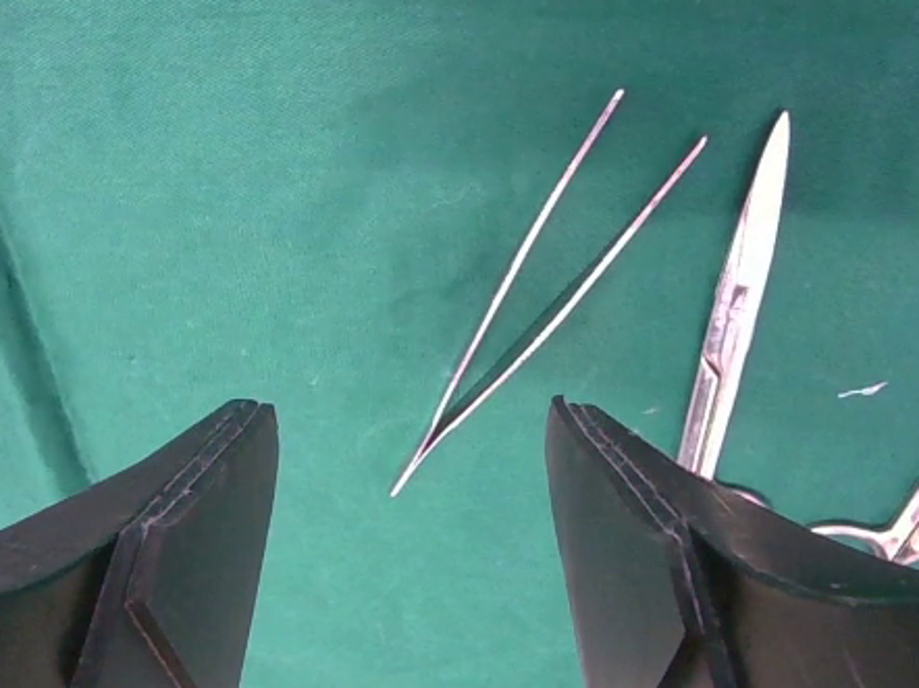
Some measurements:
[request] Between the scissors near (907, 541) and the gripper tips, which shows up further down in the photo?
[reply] The scissors near (907, 541).
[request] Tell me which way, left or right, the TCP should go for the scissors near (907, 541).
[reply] Right.
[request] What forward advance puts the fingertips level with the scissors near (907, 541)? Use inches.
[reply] 0.5 inches.
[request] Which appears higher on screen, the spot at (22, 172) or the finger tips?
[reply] The spot at (22, 172).
